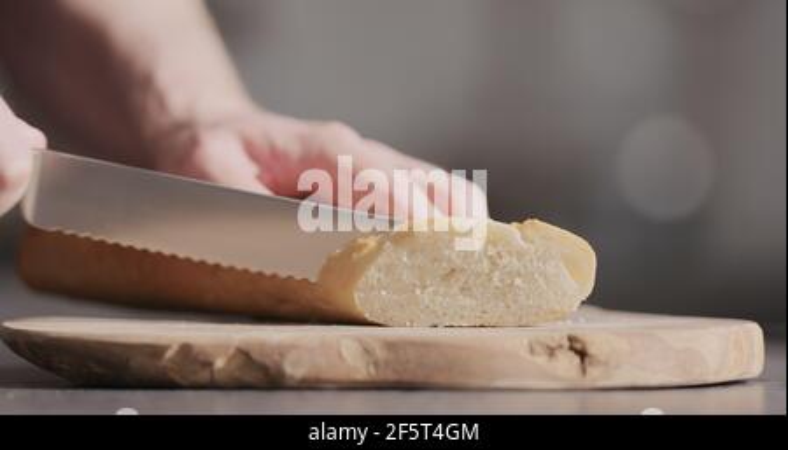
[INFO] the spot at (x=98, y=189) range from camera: 86.7 cm
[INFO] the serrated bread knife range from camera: 86.0 cm
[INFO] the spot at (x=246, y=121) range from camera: 97.2 cm
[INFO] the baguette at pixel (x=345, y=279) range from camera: 82.3 cm
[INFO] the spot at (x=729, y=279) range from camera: 127.1 cm
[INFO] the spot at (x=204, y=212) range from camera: 85.9 cm
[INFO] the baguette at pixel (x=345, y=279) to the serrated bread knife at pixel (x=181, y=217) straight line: 7.8 cm
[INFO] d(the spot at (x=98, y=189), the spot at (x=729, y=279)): 51.1 cm
